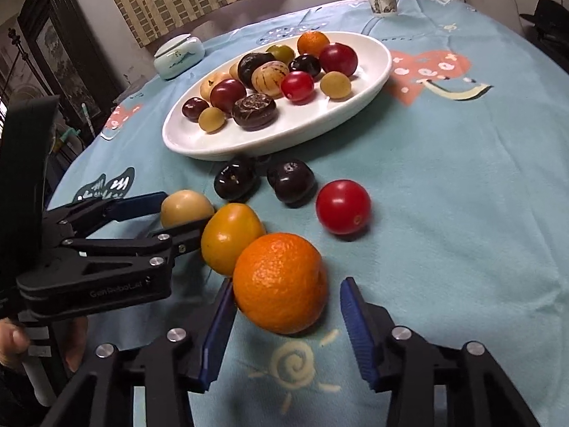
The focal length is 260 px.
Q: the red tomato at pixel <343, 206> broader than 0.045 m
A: nope
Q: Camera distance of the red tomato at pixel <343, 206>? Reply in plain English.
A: Somewhere near 0.128 m.
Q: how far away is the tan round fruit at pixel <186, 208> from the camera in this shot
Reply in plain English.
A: Around 0.160 m.
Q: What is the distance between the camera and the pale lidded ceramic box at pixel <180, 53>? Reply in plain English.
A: Approximately 0.479 m.
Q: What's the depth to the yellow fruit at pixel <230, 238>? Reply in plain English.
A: That's 0.134 m.
